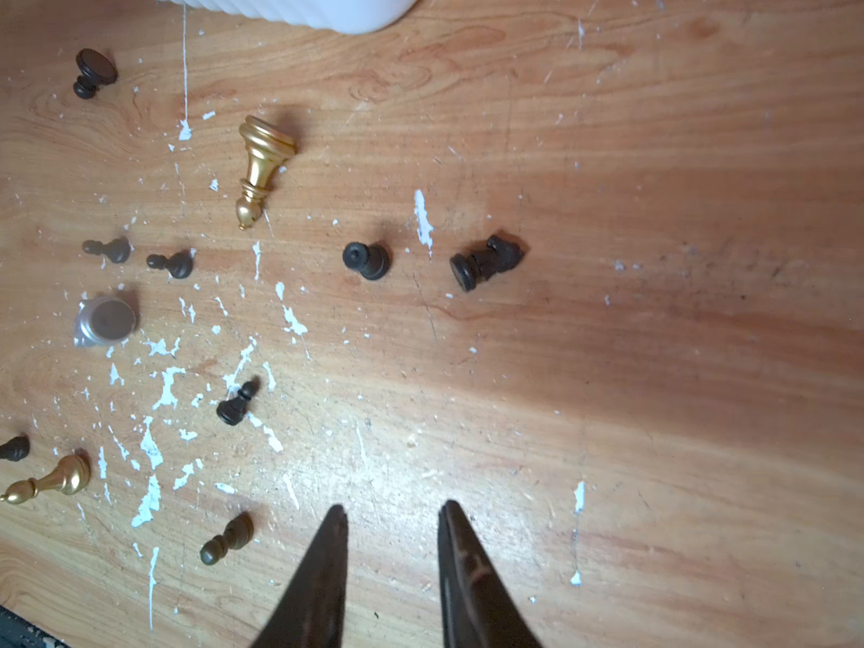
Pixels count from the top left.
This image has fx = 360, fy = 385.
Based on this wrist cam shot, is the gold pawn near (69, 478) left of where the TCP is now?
Yes.
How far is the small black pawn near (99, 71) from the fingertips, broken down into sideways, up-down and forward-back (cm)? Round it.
To bring the fingertips to the small black pawn near (99, 71), the gripper must move 21 cm to the left, 12 cm up and 23 cm forward.
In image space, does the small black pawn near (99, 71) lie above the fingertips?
Yes.
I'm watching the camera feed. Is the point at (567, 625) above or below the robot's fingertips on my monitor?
In the picture, the point at (567, 625) is below the robot's fingertips.
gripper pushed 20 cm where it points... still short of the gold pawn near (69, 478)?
No.
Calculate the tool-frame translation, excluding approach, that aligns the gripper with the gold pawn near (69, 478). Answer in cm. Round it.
To line the gripper up with the gold pawn near (69, 478) in its own frame, it should move 23 cm to the left and 12 cm down.
